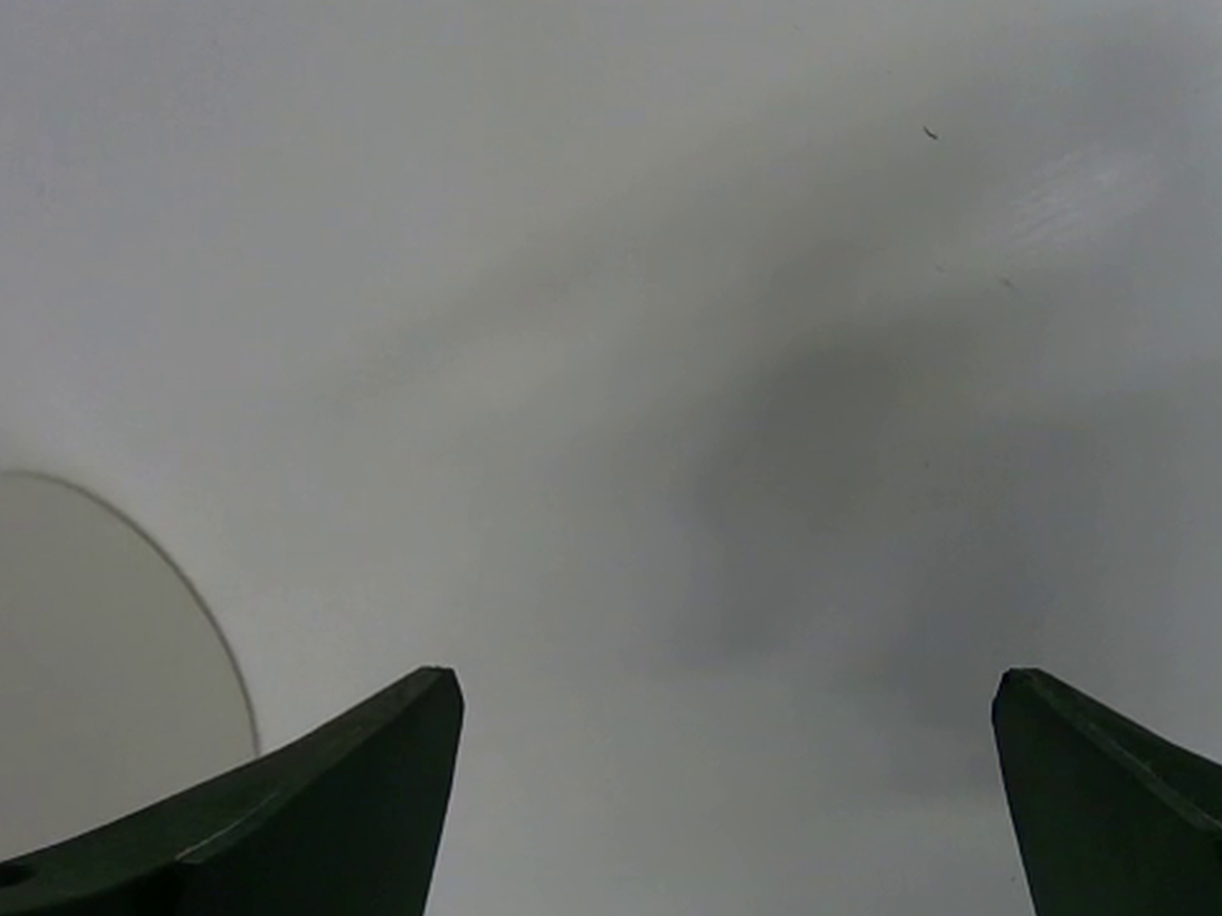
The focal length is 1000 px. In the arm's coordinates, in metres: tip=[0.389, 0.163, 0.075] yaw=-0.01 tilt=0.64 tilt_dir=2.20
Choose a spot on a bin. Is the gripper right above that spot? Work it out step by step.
Bin: at (69, 659)
Going straight down, the gripper lands at: (885, 516)
Gap right in the picture ~ -0.226 m
Gap up in the picture ~ -0.058 m
Picture right, in the arm's axes = (cos(yaw), sin(yaw)) = (cos(-0.01), sin(-0.01)) = (1.000, -0.010)
Picture up, in the arm's axes = (-sin(yaw), cos(yaw)) = (0.010, 1.000)
Move = gap right * picture right + gap up * picture up = -0.226 * (1.000, -0.010) + (-0.058) * (0.010, 1.000) = (-0.227, -0.056) m
Goal = tip + move = (0.389, 0.163) + (-0.227, -0.056) = (0.162, 0.107) m
Distance to move = sqrt((-0.227)**2 + (-0.056)**2) = 0.234 m
Lined up (within 0.02 m)? 0.234 >= 0.02, so no
